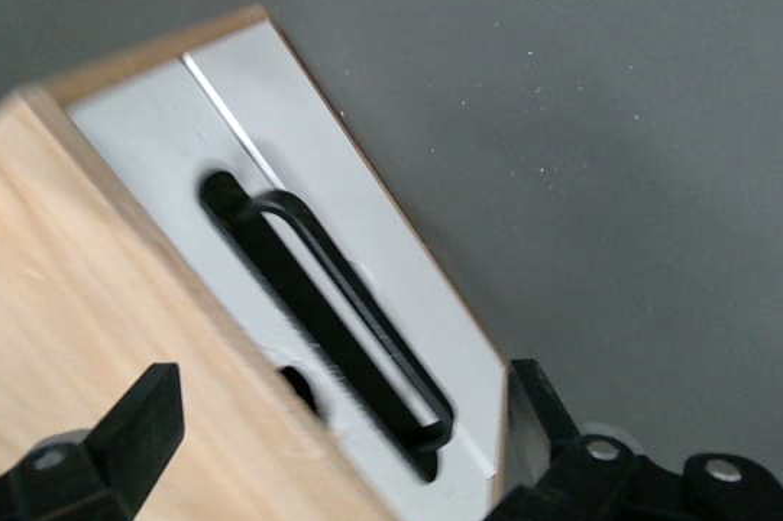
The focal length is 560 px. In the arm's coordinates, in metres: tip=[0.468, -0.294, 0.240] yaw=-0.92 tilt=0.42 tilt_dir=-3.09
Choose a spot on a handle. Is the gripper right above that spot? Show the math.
Handle: pixel (235, 212)
Going straight down, the gripper lands at: (455, 127)
Offset right in the image ≈ -0.081 m
Offset up in the image ≈ 0.008 m (measured in the arm's xy plane; from this camera angle, the point appears below the landing spot)
Image right, in the arm's axes = (cos(yaw), sin(yaw)) = (cos(-0.92), sin(-0.92)) = (0.606, -0.796)
Image up, in the arm's axes = (-sin(yaw), cos(yaw)) = (0.796, 0.606)
Move = offset right · image right + offset up · image up = -0.081 · (0.606, -0.796) + 0.008 · (0.796, 0.606) = (-0.043, 0.069) m
Target = tip + move = (0.468, -0.294) + (-0.043, 0.069) = (0.425, -0.225) m
Length of the move = √((-0.043)² + 0.069²) = 0.081 m
Lined up (within 0.02 m)? 0.081 ≥ 0.02, so no
